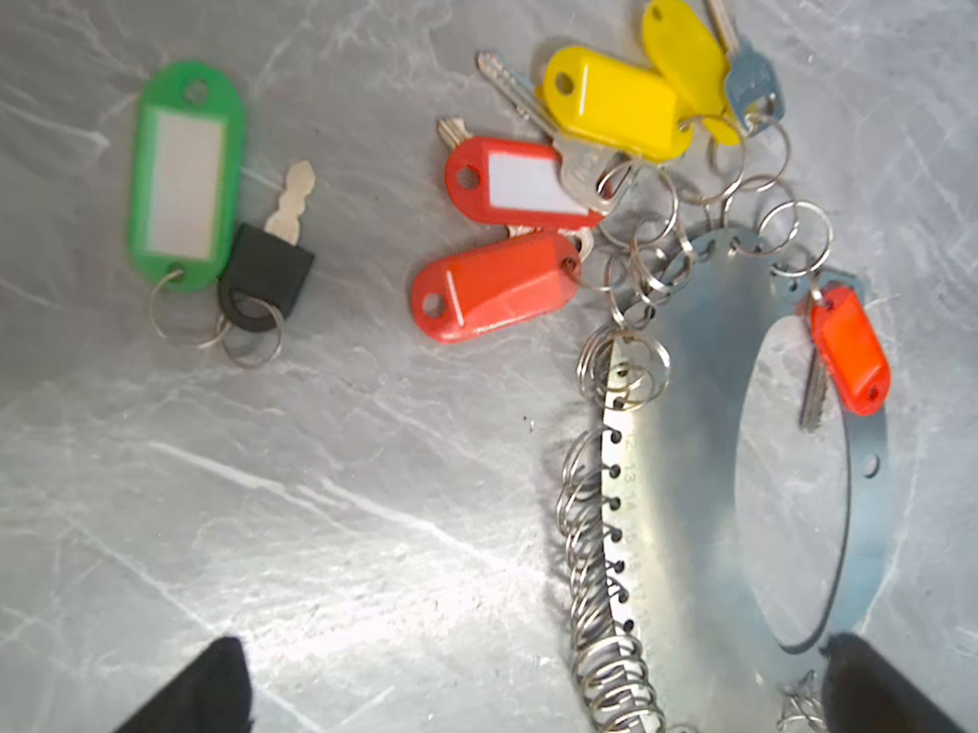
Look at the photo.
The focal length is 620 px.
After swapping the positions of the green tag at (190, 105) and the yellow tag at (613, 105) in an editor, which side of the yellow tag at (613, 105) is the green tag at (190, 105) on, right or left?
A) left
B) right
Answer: B
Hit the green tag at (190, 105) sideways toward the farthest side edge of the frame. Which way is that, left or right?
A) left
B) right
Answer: B
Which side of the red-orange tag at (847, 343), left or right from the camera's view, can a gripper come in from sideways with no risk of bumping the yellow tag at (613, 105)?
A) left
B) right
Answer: B
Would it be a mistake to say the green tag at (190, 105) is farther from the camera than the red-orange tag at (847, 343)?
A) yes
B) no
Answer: A
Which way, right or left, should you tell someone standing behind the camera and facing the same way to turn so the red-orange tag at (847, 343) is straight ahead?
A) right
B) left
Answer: A
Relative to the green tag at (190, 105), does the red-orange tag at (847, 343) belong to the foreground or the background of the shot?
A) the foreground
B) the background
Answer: B
